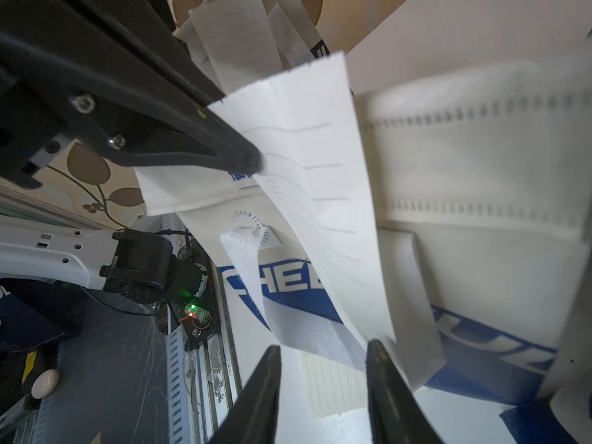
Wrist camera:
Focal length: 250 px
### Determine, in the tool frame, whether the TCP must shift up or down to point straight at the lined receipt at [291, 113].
up

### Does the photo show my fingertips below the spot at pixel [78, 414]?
no

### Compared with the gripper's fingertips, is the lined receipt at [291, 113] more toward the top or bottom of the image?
top

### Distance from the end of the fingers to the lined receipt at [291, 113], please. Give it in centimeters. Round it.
8 centimeters

